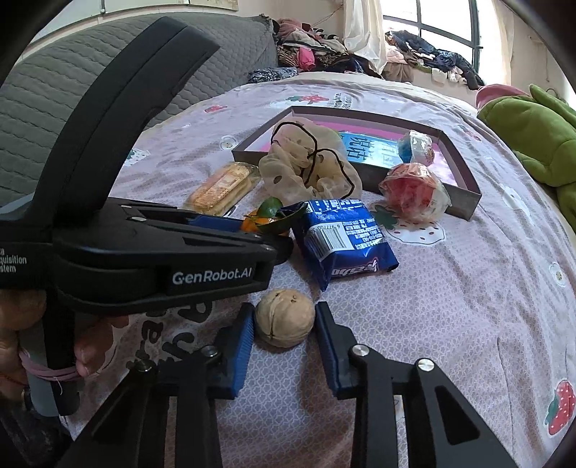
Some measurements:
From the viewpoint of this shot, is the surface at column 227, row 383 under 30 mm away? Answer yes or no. No
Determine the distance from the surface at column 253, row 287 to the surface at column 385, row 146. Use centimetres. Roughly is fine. 32 cm
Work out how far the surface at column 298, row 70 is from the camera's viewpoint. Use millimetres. 1276 mm
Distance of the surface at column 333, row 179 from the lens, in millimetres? 186 mm
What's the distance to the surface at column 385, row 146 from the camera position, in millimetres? 290 mm
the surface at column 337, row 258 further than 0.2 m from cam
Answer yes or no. No
